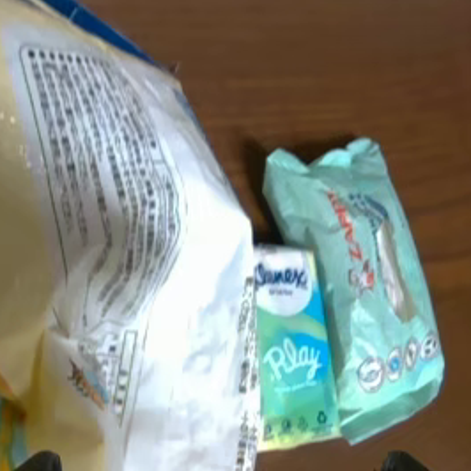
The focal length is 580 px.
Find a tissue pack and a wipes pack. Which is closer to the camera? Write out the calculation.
Tissue pack: pixel (291, 351), depth: about 20.7 cm
Wipes pack: pixel (370, 298), depth: about 23.1 cm
Compare the depths: 20.7 < 23.1
Closer: tissue pack
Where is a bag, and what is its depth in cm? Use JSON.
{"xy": [87, 280], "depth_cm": 13.7}
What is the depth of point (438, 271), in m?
0.306
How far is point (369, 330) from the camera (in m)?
0.228
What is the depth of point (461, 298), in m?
0.312
